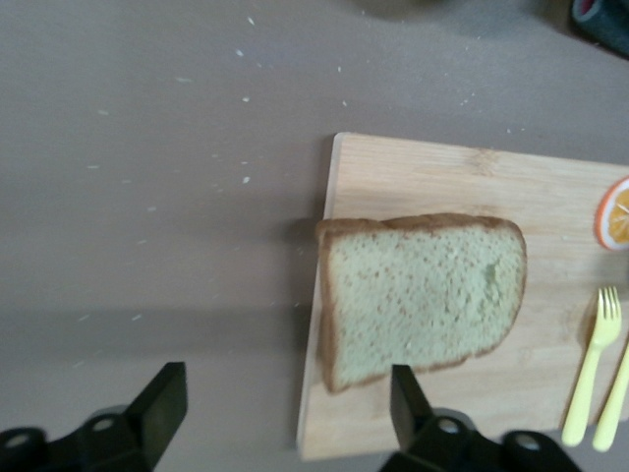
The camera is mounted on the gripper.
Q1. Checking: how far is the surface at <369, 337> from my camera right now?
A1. 9 inches

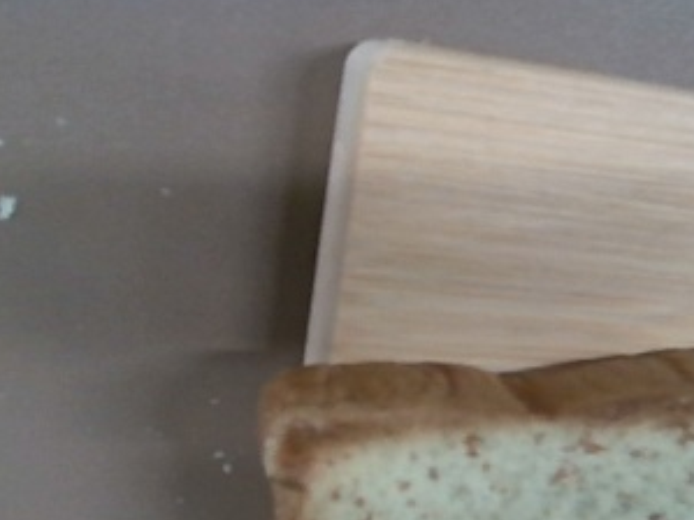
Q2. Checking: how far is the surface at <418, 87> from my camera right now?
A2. 6 inches

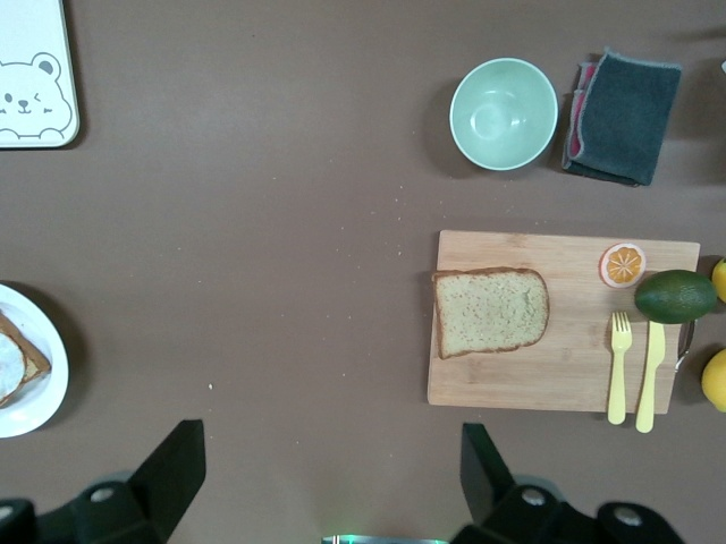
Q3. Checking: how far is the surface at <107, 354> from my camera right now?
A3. 24 inches

